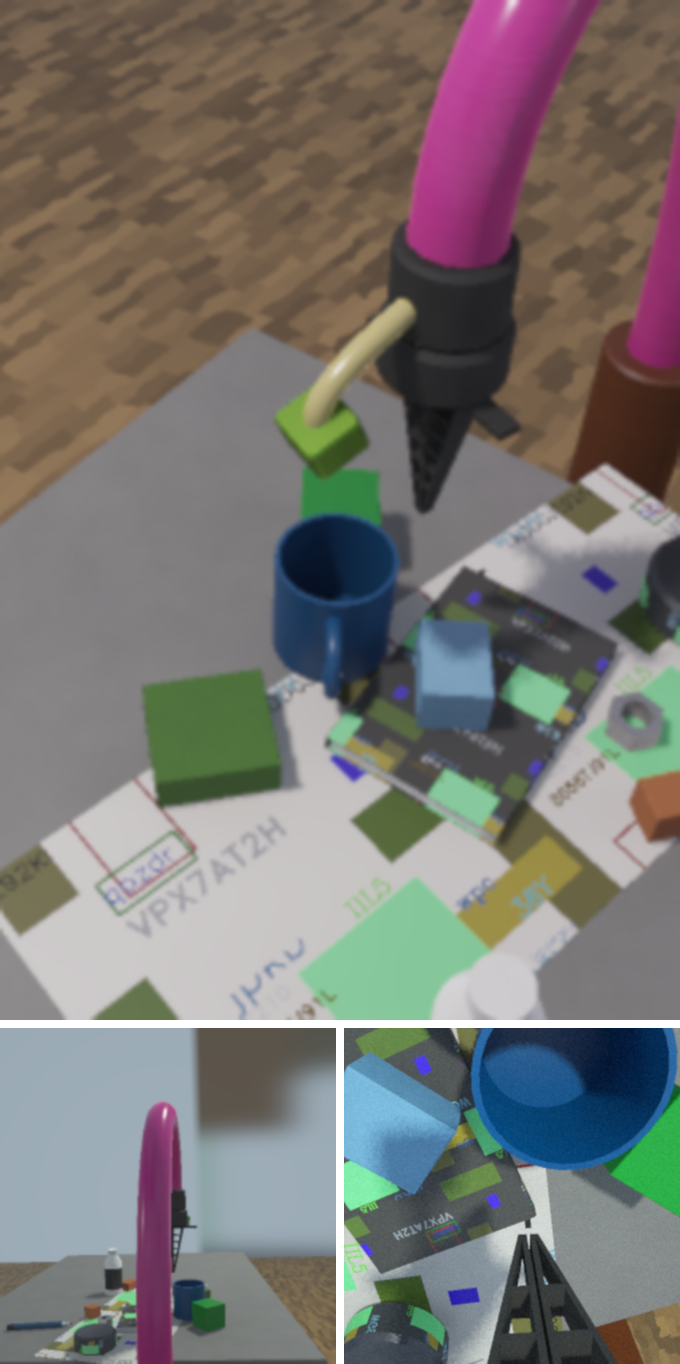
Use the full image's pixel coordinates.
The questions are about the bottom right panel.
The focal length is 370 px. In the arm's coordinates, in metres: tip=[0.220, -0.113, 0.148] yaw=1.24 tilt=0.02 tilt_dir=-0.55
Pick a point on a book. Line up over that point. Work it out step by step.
Book: at (416, 1044)
Where the gripper would land: (510, 1124)
Offset right in the image: about -0.050 m
Offset up in the image: about 0.053 m
Image right, in the arm's axes = (cos(yaw), sin(yaw)) = (cos(1.24), sin(1.24)) = (0.325, 0.946)
Image up, in the arm's axes = (-sin(yaw), cos(yaw)) = (-0.946, 0.325)
Move = offset right * image right + offset up * image up = -0.050 * (0.325, 0.946) + 0.053 * (-0.946, 0.325) = (-0.066, -0.030) m
Goal = tip + move = (0.220, -0.113) + (-0.066, -0.030) = (0.154, -0.143) m
Length of the move = sqrt((-0.066)^2 + (-0.030)^2) = 0.072 m
Lined up already (within 0.02 m)? 0.072 >= 0.02, so no
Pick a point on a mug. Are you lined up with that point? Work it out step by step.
Mug: at (564, 1060)
Where the gripper would land: (510, 1124)
Offset right in the image: about 0.032 m
Offset up in the image: about 0.040 m
Image right, in the arm's axes = (cos(yaw), sin(yaw)) = (cos(1.24), sin(1.24)) = (0.325, 0.946)
Image up, in the arm's axes = (-sin(yaw), cos(yaw)) = (-0.946, 0.325)
Move = offset right * image right + offset up * image up = 0.032 * (0.325, 0.946) + 0.040 * (-0.946, 0.325) = (-0.027, 0.043) m
Goal = tip + move = (0.220, -0.113) + (-0.027, 0.043) = (0.193, -0.070) m
Length of the move = sqrt((-0.027)^2 + 0.043^2) = 0.051 m
Lined up (within 0.02 m)? 0.051 >= 0.02, so no
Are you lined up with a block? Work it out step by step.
Block: at (387, 1123)
Where the gripper would land: (510, 1124)
Offset right in the image: about -0.061 m
Offset up in the image: about 0.023 m
Image right, in the arm's axes = (cos(yaw), sin(yaw)) = (cos(1.24), sin(1.24)) = (0.325, 0.946)
Image up, in the arm's axes = (-sin(yaw), cos(yaw)) = (-0.946, 0.325)
Move = offset right * image right + offset up * image up = -0.061 * (0.325, 0.946) + 0.023 * (-0.946, 0.325) = (-0.042, -0.050) m
Goal = tip + move = (0.220, -0.113) + (-0.042, -0.050) = (0.178, -0.163) m
Length of the move = sqrt((-0.042)^2 + (-0.050)^2) = 0.065 m
Lined up (within 0.02 m)? 0.065 >= 0.02, so no
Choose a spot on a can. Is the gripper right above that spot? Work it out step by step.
Can: at (393, 1337)
Where the gripper would land: (510, 1124)
Offset right in the image: about -0.088 m
Offset up in the image: about -0.145 m
Image right, in the arm's axes = (cos(yaw), sin(yaw)) = (cos(1.24), sin(1.24)) = (0.325, 0.946)
Image up, in the arm's axes = (-sin(yaw), cos(yaw)) = (-0.946, 0.325)
Move = offset right * image right + offset up * image up = -0.088 * (0.325, 0.946) + (-0.145) * (-0.946, 0.325) = (0.109, -0.130) m
Goal = tip + move = (0.220, -0.113) + (0.109, -0.130) = (0.329, -0.243) m
Length of the move = sqrt(0.109^2 + (-0.130)^2) = 0.170 m
Lined up (within 0.02 m)? 0.170 >= 0.02, so no
